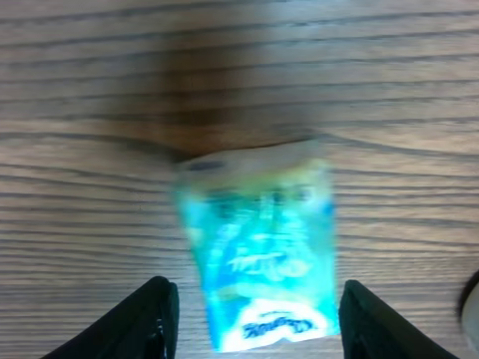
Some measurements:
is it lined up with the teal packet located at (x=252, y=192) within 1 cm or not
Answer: No
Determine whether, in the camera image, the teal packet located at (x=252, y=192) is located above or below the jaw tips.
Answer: Above
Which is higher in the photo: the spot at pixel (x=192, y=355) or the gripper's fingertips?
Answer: The gripper's fingertips
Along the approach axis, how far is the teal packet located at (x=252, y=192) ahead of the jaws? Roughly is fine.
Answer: 2 cm
